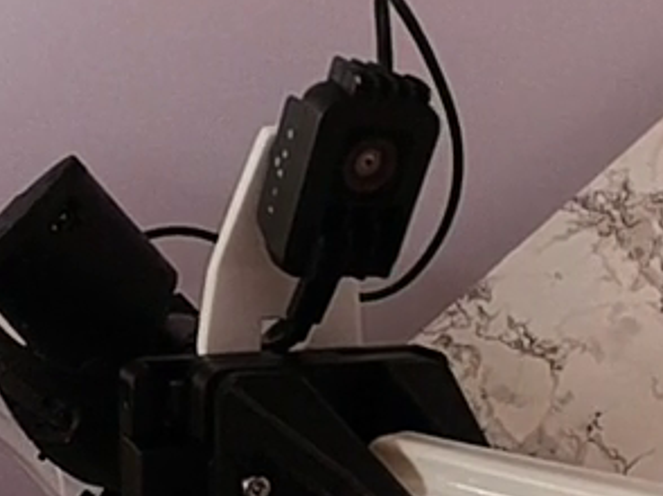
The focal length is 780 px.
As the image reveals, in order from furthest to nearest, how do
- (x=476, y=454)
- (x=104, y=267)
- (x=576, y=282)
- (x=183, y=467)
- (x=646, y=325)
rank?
(x=576, y=282)
(x=646, y=325)
(x=104, y=267)
(x=183, y=467)
(x=476, y=454)

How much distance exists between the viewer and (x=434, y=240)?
0.69 meters

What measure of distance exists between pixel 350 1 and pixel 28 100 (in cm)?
29.4

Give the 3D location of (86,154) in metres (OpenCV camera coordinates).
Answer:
(-0.215, -0.083, 0.660)

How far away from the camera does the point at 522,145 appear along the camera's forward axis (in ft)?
2.37

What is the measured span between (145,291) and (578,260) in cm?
40.6

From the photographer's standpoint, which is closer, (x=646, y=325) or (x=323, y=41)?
(x=646, y=325)

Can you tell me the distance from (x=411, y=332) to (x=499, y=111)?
0.23 metres

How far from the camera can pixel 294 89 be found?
67.6cm

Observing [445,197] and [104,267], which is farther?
[445,197]

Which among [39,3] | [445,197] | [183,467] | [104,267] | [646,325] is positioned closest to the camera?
[183,467]

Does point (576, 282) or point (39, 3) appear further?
point (39, 3)

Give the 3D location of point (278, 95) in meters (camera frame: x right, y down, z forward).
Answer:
(-0.048, -0.133, 0.675)

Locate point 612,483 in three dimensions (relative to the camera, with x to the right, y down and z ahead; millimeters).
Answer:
(48, 40, 122)

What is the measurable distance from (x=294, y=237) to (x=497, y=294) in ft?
1.50

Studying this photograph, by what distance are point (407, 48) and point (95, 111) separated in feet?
0.91

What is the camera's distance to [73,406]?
290mm

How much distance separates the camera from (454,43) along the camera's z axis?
0.69 metres

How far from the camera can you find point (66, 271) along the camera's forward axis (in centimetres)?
24.3

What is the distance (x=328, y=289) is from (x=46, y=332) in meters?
0.10

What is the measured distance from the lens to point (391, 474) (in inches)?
6.31

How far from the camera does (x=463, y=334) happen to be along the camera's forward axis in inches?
24.12

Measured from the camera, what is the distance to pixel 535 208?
737 mm
